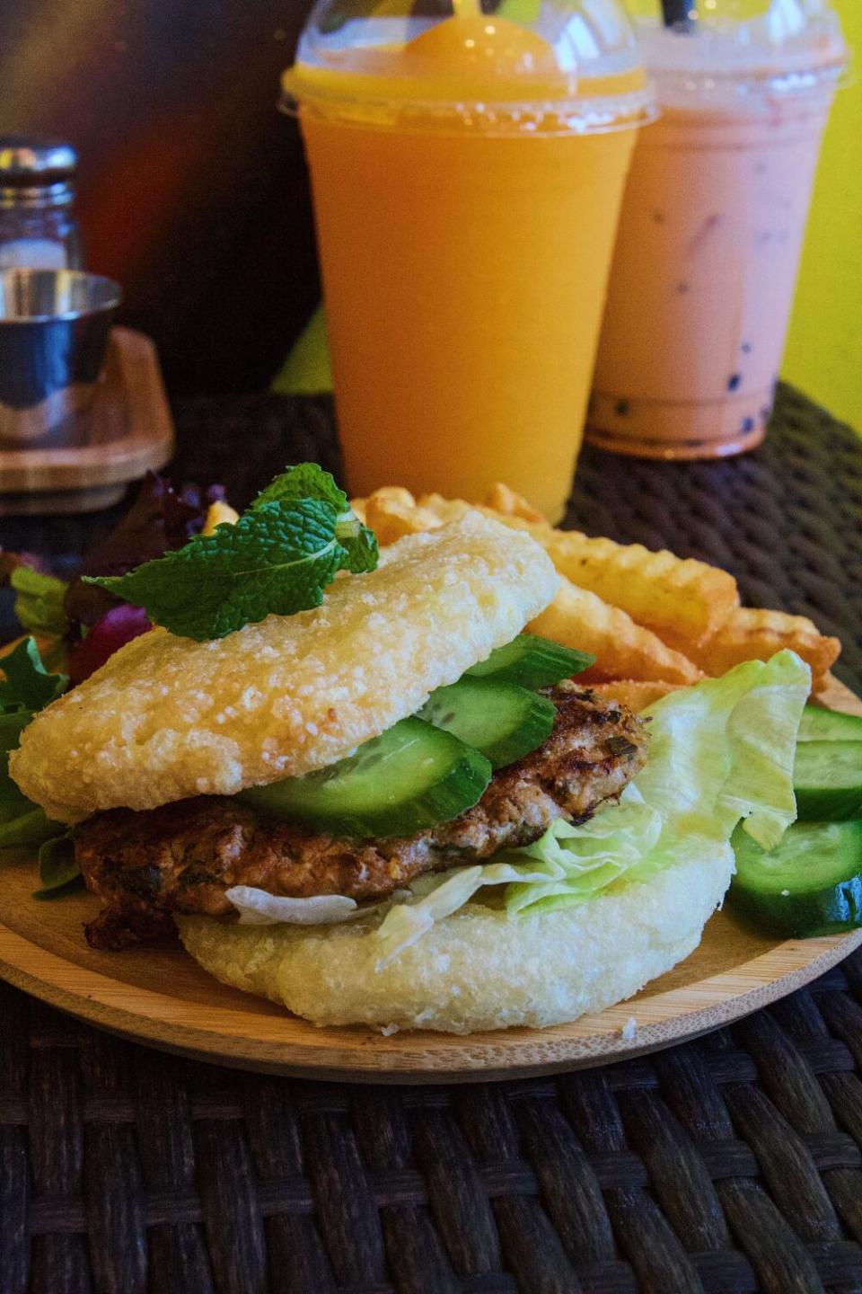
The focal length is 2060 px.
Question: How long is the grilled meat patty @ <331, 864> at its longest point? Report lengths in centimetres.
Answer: 11.0

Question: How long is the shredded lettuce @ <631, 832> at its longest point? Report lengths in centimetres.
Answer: 12.2

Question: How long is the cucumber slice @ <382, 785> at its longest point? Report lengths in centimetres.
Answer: 4.8

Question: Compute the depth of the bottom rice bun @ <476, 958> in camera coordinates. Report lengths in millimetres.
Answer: 379

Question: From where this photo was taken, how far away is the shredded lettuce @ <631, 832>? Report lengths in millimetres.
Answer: 415

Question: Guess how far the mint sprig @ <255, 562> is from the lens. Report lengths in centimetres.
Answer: 40.6

